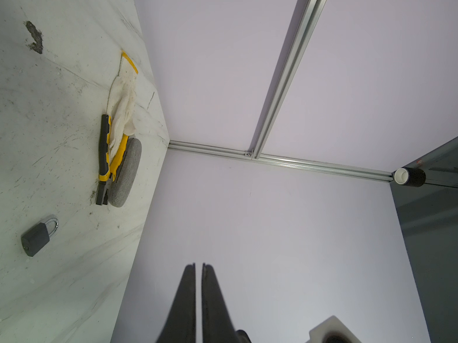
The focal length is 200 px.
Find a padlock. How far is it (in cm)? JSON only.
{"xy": [34, 238], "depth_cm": 26.5}
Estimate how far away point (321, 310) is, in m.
0.648
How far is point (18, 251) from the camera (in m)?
0.257
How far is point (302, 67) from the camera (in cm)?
50.5
